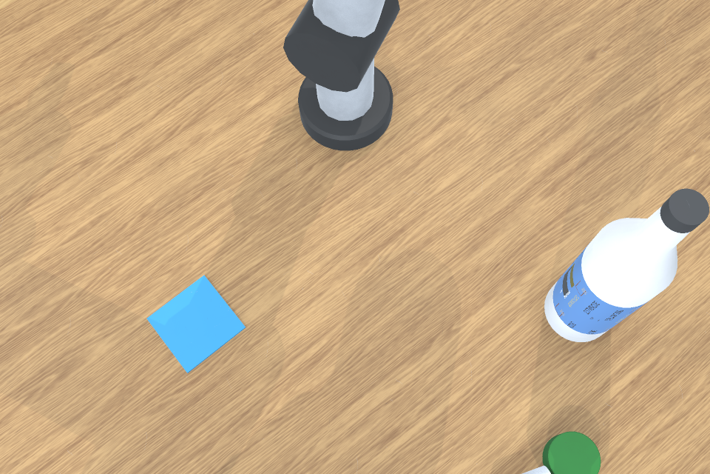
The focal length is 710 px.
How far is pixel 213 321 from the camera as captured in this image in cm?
81.7

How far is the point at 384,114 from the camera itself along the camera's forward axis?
0.87m

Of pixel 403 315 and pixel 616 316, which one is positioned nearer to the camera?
pixel 616 316

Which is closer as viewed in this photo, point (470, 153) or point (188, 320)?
point (188, 320)

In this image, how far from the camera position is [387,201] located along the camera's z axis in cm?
87.0

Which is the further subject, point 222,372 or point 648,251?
point 222,372

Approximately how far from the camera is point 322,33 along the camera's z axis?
0.70 m

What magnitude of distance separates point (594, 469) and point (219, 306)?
442 millimetres

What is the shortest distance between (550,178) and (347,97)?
0.27 m

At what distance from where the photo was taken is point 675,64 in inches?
36.75

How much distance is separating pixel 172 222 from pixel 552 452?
1.657 ft

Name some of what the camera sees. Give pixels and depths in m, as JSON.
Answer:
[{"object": "bottle", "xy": [623, 269], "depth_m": 0.617}]

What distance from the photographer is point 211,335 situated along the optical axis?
31.94 inches

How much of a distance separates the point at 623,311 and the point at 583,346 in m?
0.14

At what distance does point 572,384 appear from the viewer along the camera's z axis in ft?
2.59

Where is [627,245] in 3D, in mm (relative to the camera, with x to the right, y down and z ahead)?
(233, 7, 607)

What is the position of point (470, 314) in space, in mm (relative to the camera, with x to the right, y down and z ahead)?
(132, 89, 819)

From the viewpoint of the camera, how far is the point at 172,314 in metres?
0.82
